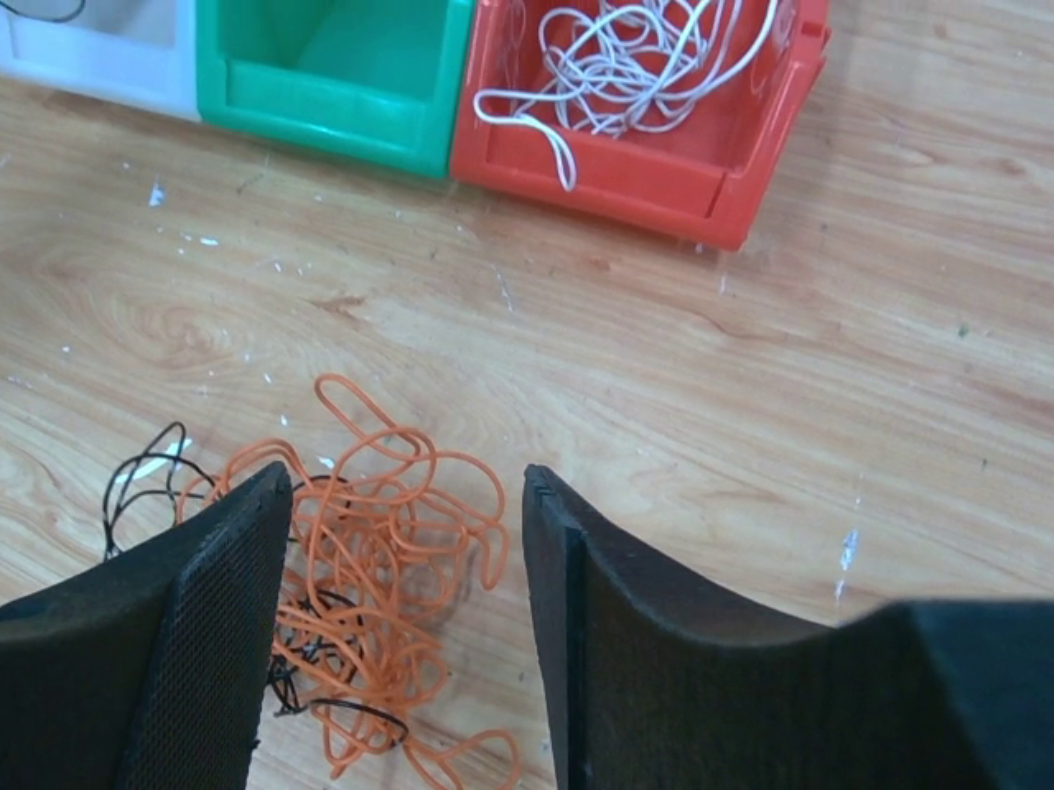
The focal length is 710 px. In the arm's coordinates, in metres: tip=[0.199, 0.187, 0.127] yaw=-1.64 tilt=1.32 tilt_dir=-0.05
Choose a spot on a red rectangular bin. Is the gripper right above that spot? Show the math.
Red rectangular bin: pixel (677, 181)
Where the gripper would land: (452, 586)
Gap right in the image ≈ 0.090 m
Gap up in the image ≈ 0.140 m
Image right, in the arm's axes = (cos(yaw), sin(yaw)) = (cos(-1.64), sin(-1.64)) = (-0.069, -0.998)
Image up, in the arm's axes = (-sin(yaw), cos(yaw)) = (0.998, -0.069)
Move = gap right × image right + gap up × image up = 0.090 × (-0.069, -0.998) + 0.140 × (0.998, -0.069) = (0.134, -0.099) m
Goal = tip + move = (0.199, 0.187) + (0.134, -0.099) = (0.333, 0.088) m
Distance to move = √(0.134² + (-0.099)²) = 0.167 m
Lined up (within 0.02 m)? 0.167 ≥ 0.02, so no
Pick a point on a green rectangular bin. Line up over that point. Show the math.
Green rectangular bin: pixel (310, 86)
Where the gripper would land: (452, 586)
Gap right in the image ≈ -0.054 m
Gap up in the image ≈ 0.199 m
Image right, in the arm's axes = (cos(yaw), sin(yaw)) = (cos(-1.64), sin(-1.64)) = (-0.069, -0.998)
Image up, in the arm's axes = (-sin(yaw), cos(yaw)) = (0.998, -0.069)
Move = gap right × image right + gap up × image up = -0.054 × (-0.069, -0.998) + 0.199 × (0.998, -0.069) = (0.202, 0.040) m
Goal = tip + move = (0.199, 0.187) + (0.202, 0.040) = (0.401, 0.227) m
Distance to move = √(0.202² + 0.040²) = 0.206 m
Lined up before the move (within 0.02 m)? 0.206 ≥ 0.02, so no
